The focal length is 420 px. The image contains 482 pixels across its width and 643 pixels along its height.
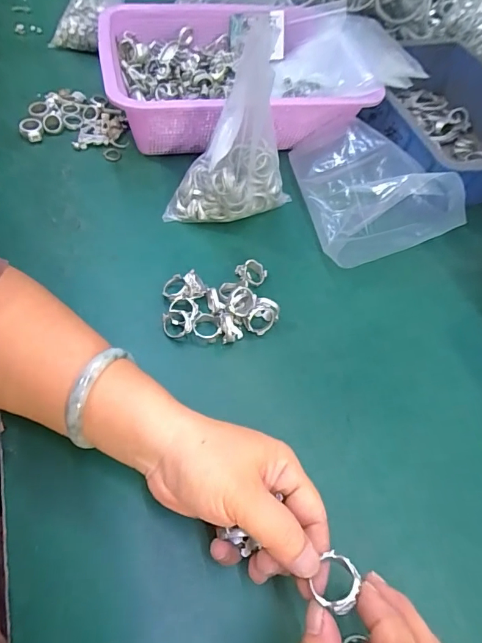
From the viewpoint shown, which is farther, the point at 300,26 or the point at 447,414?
the point at 300,26

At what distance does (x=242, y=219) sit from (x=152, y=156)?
0.139 metres

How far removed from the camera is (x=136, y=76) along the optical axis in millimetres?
482

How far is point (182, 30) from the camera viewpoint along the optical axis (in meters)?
0.507

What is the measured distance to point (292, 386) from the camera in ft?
1.149

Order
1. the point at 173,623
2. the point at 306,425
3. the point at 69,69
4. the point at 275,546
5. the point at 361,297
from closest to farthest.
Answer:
the point at 275,546
the point at 173,623
the point at 306,425
the point at 361,297
the point at 69,69

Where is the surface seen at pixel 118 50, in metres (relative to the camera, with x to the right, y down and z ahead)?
(-0.148, -0.322, 0.476)

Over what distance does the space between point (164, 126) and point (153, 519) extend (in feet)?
1.227

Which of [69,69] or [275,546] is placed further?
[69,69]

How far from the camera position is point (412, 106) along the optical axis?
579 millimetres

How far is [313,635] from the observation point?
0.668 feet

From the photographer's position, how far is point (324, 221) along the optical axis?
1.412 feet

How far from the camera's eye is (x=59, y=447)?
290 mm

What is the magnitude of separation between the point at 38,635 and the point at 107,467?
0.329 ft

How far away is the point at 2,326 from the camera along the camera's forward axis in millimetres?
249

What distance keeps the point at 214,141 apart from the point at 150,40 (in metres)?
0.217

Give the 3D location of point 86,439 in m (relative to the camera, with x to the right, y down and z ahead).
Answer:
(-0.100, 0.076, 0.257)

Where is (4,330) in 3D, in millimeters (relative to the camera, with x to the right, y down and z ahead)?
(-152, 5, 249)

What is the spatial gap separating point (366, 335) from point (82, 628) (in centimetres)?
30.9

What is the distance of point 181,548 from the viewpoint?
271 mm

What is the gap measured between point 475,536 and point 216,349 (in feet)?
0.740

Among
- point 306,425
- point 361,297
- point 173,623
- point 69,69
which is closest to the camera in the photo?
point 173,623

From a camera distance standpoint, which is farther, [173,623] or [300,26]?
[300,26]
